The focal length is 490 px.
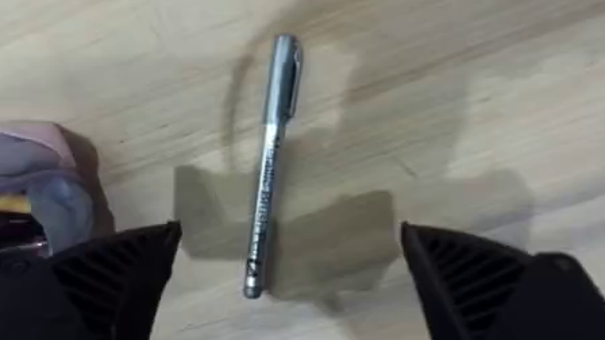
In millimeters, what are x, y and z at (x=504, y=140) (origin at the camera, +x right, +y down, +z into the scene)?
(104, -15, 259)

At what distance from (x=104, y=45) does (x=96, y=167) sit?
0.220ft

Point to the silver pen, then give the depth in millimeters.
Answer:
(269, 157), 258 millimeters

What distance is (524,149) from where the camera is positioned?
0.851 feet

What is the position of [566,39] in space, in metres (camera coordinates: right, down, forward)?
(0.130, -0.064, 0.250)

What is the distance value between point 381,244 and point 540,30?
0.440ft

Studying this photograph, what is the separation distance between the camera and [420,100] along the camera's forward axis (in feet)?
0.847

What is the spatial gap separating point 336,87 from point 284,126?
1.34 inches

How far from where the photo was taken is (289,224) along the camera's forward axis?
0.272m

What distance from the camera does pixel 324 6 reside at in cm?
25.4

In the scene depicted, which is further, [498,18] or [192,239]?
[192,239]

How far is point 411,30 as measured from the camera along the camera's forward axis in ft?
0.831

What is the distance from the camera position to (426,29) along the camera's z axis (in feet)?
0.829

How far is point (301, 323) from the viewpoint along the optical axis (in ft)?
0.922

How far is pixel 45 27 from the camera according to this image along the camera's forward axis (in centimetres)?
26.3

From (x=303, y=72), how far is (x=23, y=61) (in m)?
0.152

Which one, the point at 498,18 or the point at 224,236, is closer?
the point at 498,18
